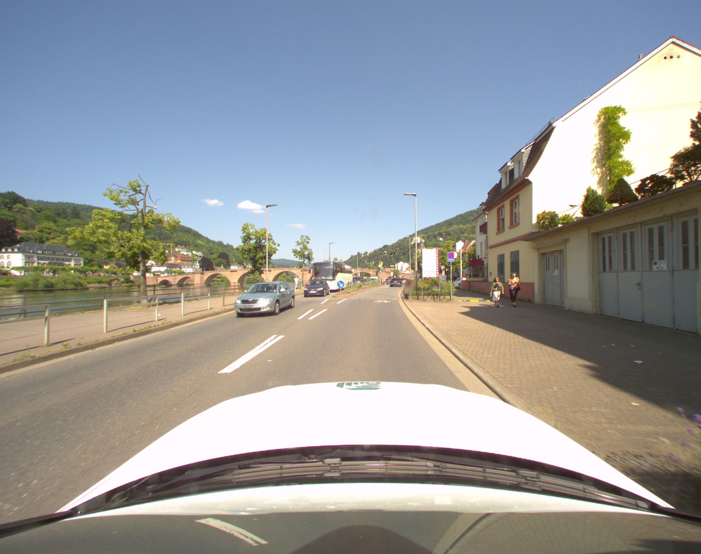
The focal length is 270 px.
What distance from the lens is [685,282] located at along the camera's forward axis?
23.6ft

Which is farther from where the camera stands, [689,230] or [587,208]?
[587,208]

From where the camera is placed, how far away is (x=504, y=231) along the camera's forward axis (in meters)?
19.5

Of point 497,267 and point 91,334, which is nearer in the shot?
point 91,334

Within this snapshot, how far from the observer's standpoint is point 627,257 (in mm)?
9010

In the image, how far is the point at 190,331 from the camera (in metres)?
8.70

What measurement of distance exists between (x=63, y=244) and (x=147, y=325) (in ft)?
25.4

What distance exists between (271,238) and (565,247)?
73.4ft

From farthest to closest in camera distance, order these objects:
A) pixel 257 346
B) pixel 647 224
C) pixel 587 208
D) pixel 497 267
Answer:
1. pixel 497 267
2. pixel 587 208
3. pixel 647 224
4. pixel 257 346

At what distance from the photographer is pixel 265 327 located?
879 centimetres

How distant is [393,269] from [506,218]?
58.2m

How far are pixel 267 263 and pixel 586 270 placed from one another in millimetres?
18669

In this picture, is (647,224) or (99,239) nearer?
(647,224)

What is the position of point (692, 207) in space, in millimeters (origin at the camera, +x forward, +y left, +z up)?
(6756, -8600, 1733)

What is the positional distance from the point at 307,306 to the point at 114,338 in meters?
8.44

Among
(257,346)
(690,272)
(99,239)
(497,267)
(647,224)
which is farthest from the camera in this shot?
(497,267)

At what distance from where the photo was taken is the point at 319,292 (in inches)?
890

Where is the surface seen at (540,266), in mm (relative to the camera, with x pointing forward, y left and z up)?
(14720, -10350, 578)

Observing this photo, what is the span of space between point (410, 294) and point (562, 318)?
8885 mm

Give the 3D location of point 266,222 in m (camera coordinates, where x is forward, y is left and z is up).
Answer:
(20.79, 6.34, 4.08)

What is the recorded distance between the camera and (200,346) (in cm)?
651

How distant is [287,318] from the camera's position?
34.7ft

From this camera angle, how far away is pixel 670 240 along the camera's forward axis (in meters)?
7.60
